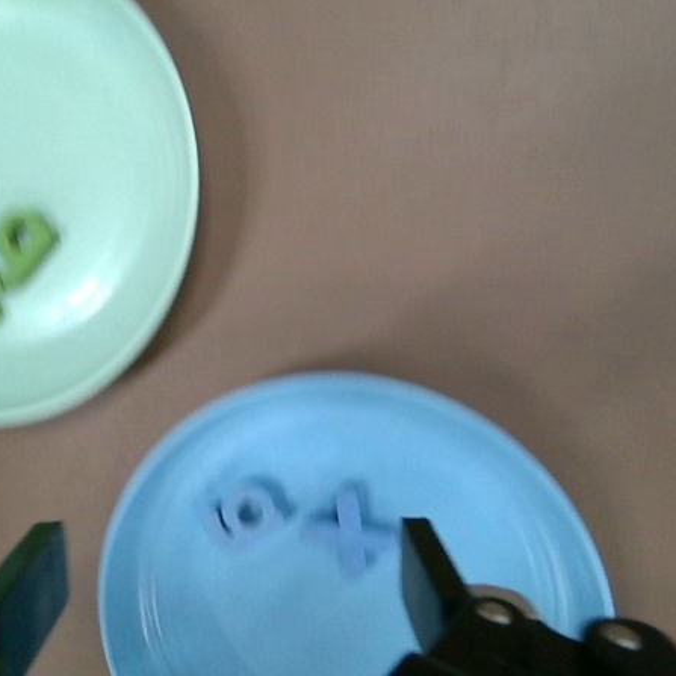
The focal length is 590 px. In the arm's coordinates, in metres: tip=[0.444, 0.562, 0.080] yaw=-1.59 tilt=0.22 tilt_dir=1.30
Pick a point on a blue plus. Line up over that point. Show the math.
Blue plus: at (357, 540)
Where the gripper would land: (287, 444)
Gap right in the image ≈ 0.029 m
Gap up in the image ≈ -0.039 m
Image right, in the arm's axes = (cos(yaw), sin(yaw)) = (cos(-1.59), sin(-1.59)) = (-0.019, -1.000)
Image up, in the arm's axes = (-sin(yaw), cos(yaw)) = (1.000, -0.019)
Move = gap right × image right + gap up × image up = 0.029 × (-0.019, -1.000) + (-0.039) × (1.000, -0.019) = (-0.040, -0.028) m
Target = tip + move = (0.444, 0.562) + (-0.040, -0.028) = (0.404, 0.534) m
Length of the move = √((-0.040)² + (-0.028)²) = 0.049 m
Lined up before the move (within 0.02 m)? 0.049 ≥ 0.02, so no
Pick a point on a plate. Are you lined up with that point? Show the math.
Plate: at (206, 593)
Where the gripper would land: (287, 444)
Gap right in the image ≈ -0.038 m
Gap up in the image ≈ -0.070 m
Image right, in the arm's axes = (cos(yaw), sin(yaw)) = (cos(-1.59), sin(-1.59)) = (-0.019, -1.000)
Image up, in the arm's axes = (-sin(yaw), cos(yaw)) = (1.000, -0.019)
Move = gap right × image right + gap up × image up = -0.038 × (-0.019, -1.000) + (-0.070) × (1.000, -0.019) = (-0.069, 0.039) m
Target = tip + move = (0.444, 0.562) + (-0.069, 0.039) = (0.375, 0.601) m
Length of the move = √((-0.069)² + 0.039²) = 0.079 m
Lined up (within 0.02 m)? 0.079 ≥ 0.02, so no
